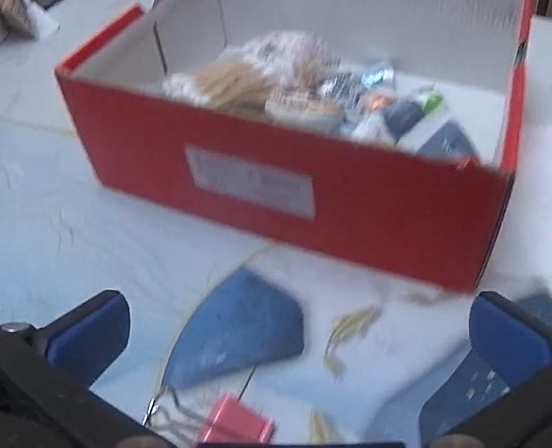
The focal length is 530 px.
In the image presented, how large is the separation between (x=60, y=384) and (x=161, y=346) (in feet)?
0.784

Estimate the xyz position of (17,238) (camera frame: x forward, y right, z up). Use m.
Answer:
(0.373, -0.197, -0.014)

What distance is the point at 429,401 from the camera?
26.8 centimetres

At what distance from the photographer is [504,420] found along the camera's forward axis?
6.5cm

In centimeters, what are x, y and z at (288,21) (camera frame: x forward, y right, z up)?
(45.4, 1.0, 18.1)

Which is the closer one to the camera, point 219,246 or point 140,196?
point 219,246

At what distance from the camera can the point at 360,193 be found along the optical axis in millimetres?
271

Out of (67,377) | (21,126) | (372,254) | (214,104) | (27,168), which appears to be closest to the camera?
(67,377)

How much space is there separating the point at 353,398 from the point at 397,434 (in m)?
0.032

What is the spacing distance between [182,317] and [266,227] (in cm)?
7.7

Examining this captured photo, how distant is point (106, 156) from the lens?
0.358 m

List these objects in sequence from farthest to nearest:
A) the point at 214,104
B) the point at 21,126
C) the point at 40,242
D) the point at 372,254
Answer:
the point at 21,126, the point at 40,242, the point at 214,104, the point at 372,254

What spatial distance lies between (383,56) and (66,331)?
15.77 inches

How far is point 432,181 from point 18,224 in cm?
30.9

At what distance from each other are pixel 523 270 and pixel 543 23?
0.331 metres

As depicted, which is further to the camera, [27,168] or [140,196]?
[27,168]

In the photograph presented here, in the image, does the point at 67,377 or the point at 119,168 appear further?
the point at 119,168

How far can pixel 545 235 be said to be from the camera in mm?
323

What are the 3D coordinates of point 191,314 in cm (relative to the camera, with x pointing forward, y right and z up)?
(32.0, -5.2, -5.5)

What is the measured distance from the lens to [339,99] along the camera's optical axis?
16.47 inches

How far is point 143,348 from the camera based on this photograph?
1.007 feet

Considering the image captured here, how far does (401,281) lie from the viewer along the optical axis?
0.319 meters

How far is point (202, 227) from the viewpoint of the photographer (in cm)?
36.4
